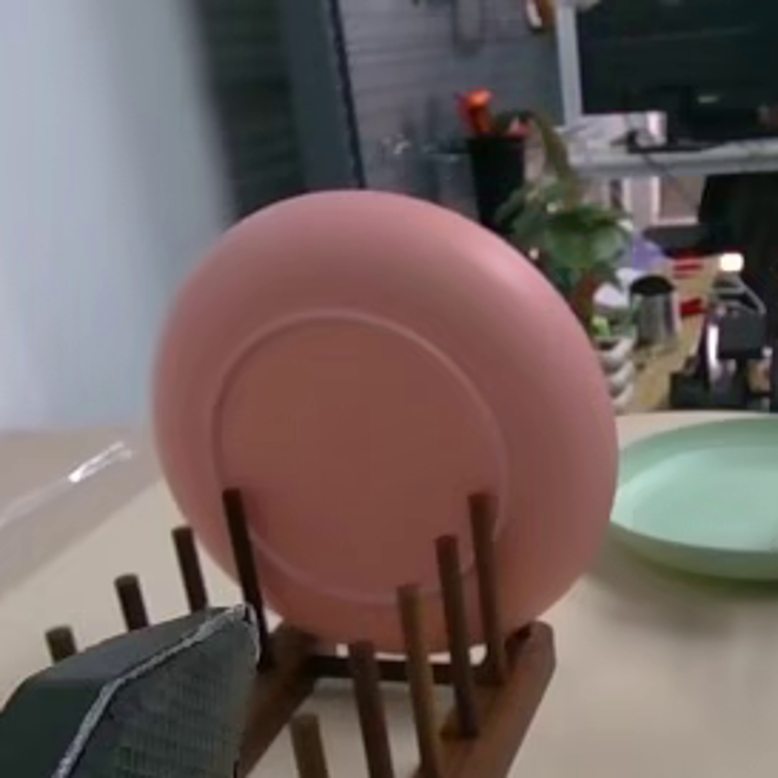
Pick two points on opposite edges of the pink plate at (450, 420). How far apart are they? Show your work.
Actual size ~ 17.1 cm
Edge pixels: (155, 420), (611, 420)
Size in pixels = 611 - 155 = 456 px
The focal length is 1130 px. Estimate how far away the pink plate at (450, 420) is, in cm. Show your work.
Distance from the camera = focal length * actual size / size in pixels = 1130 * 17.1 / 456 = 42.4 cm
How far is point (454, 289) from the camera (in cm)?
37.5
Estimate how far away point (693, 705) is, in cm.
43.3
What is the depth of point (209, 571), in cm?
58.5
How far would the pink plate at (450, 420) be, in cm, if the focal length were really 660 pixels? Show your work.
Distance from the camera = focal length * actual size / size in pixels = 660 * 17.1 / 456 = 24.8 cm
